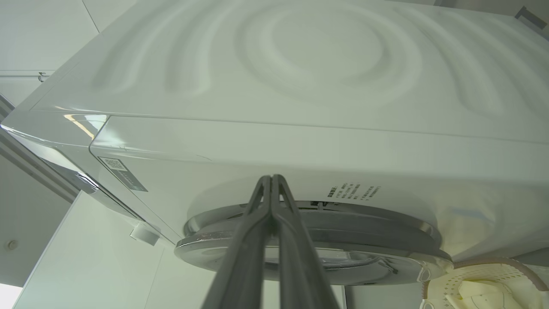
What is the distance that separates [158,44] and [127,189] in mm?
201

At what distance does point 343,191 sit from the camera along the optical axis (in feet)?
0.65

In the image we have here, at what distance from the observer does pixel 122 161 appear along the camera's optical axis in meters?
0.19

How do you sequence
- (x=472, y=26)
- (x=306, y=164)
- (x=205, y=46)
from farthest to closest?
(x=472, y=26)
(x=205, y=46)
(x=306, y=164)

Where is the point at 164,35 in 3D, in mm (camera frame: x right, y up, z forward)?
(-161, 172, 309)

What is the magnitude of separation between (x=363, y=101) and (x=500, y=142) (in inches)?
5.83

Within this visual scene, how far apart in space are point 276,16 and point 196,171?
0.978 feet

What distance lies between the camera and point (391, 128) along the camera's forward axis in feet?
0.69

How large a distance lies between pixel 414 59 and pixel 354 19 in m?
0.13

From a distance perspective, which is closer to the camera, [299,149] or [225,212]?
[299,149]

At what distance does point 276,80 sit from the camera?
9.47 inches

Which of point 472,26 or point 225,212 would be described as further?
point 472,26

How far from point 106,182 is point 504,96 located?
1.611 feet

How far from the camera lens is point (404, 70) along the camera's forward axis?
0.28 m

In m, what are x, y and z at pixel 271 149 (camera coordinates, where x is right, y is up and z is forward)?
(-0.002, 0.003, 0.185)

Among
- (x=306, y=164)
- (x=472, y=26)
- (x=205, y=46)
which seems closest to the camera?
(x=306, y=164)

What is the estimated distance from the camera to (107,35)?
0.31 meters

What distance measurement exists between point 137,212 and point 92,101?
0.484 ft

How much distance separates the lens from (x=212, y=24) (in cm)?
32.8

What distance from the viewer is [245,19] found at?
0.34 m

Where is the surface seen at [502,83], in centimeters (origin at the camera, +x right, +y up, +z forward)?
(32.0, 9.6, 28.0)

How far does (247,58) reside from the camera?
0.870 ft

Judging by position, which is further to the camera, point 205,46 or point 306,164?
point 205,46
